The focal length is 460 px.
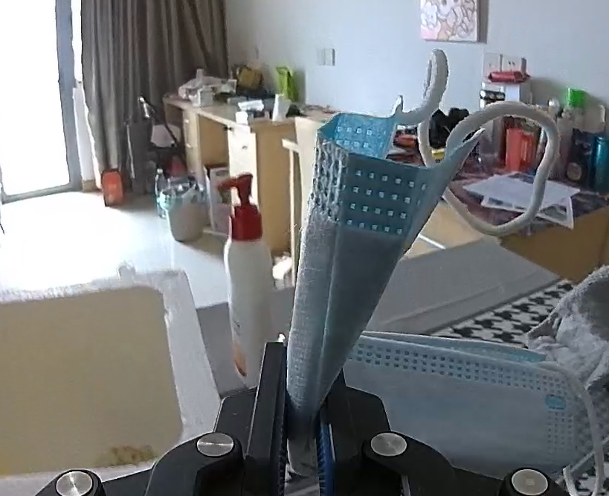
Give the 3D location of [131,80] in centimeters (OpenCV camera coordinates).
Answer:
(-137.9, -133.6, 330.6)

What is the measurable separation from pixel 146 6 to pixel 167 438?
12.182ft

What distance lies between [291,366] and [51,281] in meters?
2.46

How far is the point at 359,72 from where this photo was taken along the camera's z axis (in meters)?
2.04

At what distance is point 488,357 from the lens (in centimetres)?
13.4

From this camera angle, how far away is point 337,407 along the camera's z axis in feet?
0.30

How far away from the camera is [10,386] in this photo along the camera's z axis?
9.81 inches

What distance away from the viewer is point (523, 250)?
81.0 centimetres

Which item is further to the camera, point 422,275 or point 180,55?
point 180,55

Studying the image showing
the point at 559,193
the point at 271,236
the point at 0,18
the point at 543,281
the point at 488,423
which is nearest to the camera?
the point at 488,423

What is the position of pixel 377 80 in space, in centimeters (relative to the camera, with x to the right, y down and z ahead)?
(33.0, -74.9, 194.9)

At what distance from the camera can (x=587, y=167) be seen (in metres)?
1.08

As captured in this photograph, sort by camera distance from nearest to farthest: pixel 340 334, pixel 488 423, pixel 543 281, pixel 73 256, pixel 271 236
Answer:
pixel 340 334
pixel 488 423
pixel 543 281
pixel 271 236
pixel 73 256

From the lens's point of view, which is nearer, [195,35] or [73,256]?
[73,256]

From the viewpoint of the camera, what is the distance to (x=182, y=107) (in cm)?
285.6

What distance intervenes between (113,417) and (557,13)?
1451 millimetres

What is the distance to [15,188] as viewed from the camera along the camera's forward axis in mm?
3293

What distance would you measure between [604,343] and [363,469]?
5.12 inches

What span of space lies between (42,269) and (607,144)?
2.65 m

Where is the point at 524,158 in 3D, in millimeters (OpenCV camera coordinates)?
(635, -254, 1194)

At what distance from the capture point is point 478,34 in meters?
1.38

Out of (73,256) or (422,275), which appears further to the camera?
(73,256)
